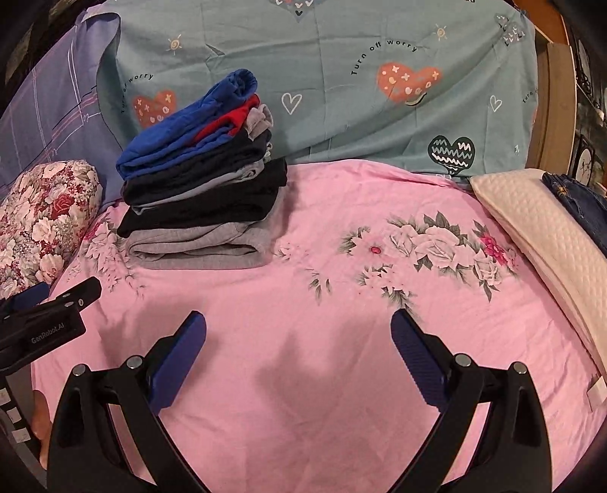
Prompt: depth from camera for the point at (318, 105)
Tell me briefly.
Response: Seen from the camera, the point at (318, 105) lies at a depth of 41.9 cm.

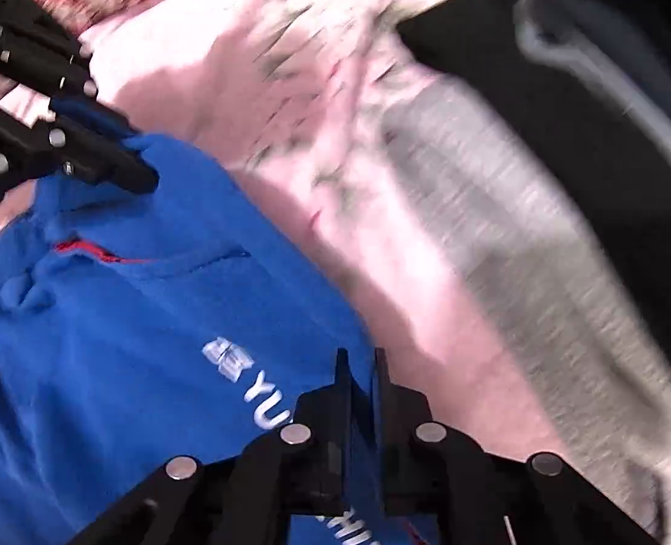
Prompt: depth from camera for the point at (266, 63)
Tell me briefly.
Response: Seen from the camera, the point at (266, 63) lies at a depth of 18.4 cm.

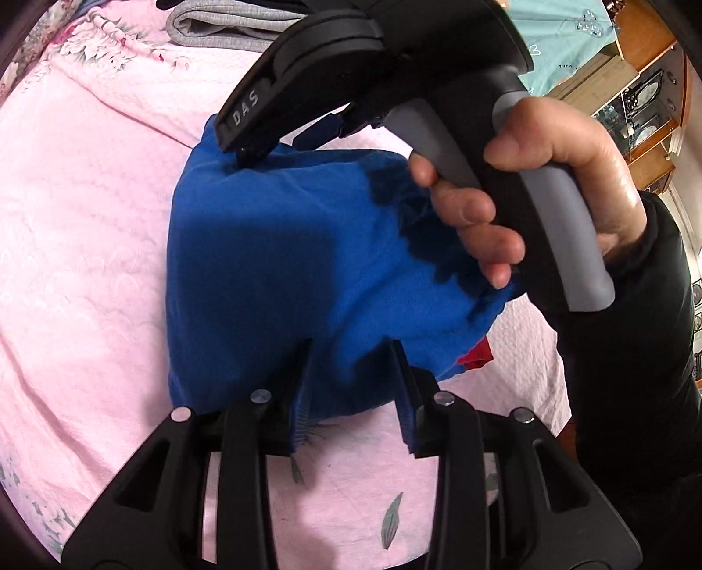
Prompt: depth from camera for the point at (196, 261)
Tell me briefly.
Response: Seen from the camera, the point at (196, 261) lies at a depth of 10.2 cm.

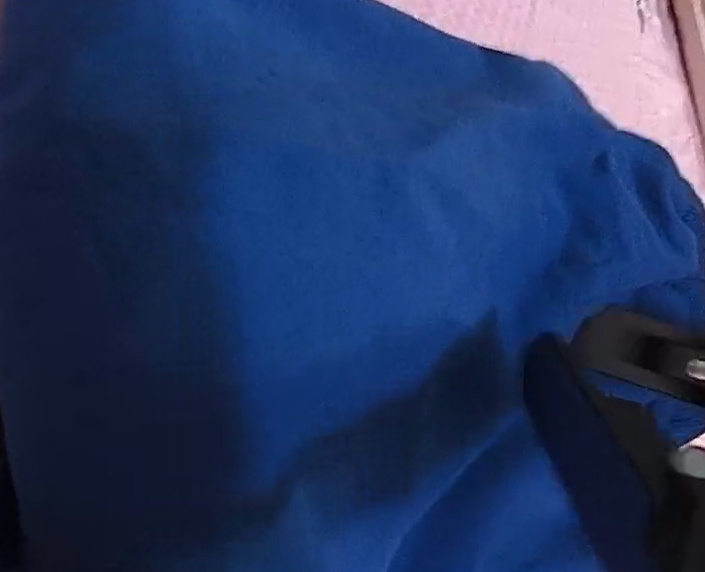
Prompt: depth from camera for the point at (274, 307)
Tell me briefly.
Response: Seen from the camera, the point at (274, 307) lies at a depth of 8.6 cm.

